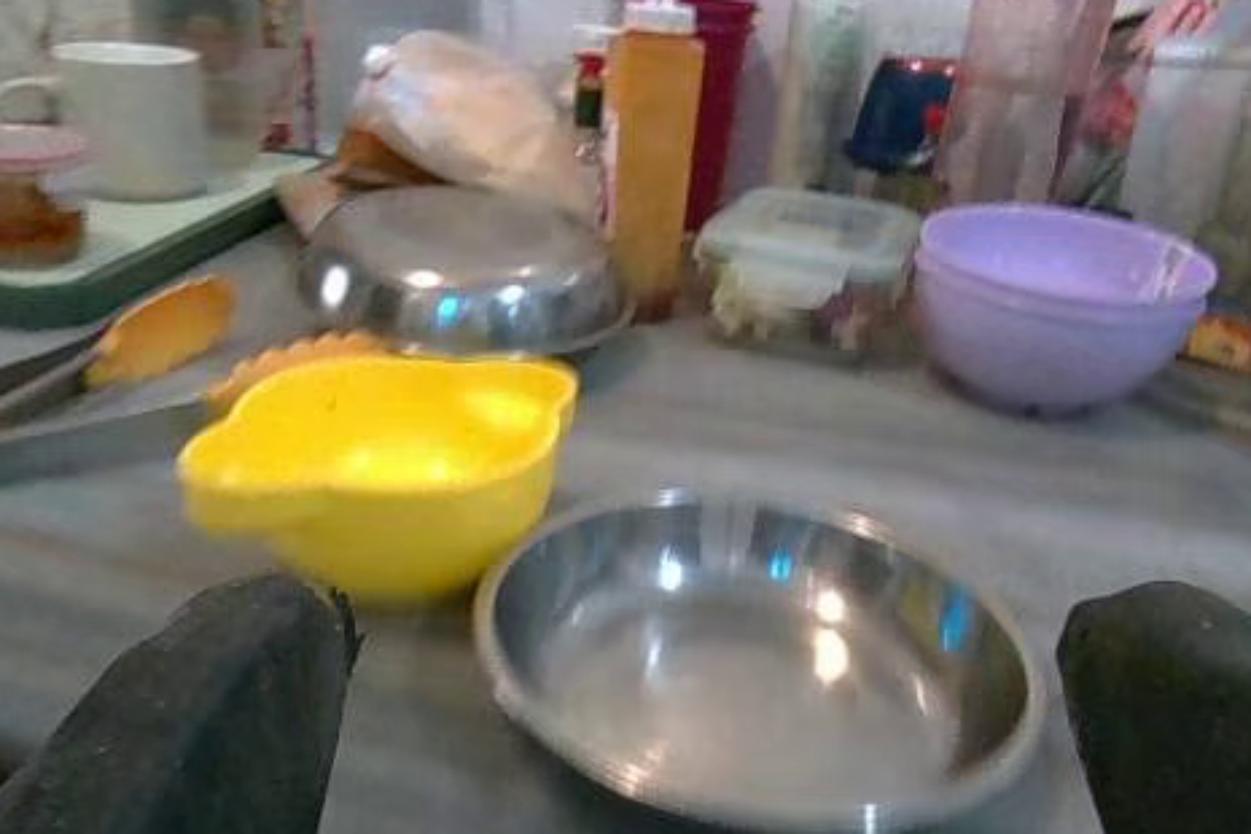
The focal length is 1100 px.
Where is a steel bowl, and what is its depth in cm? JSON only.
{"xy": [746, 665], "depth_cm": 34.5}
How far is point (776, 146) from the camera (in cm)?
78.8
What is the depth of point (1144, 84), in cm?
66.3
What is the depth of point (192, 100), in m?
0.70
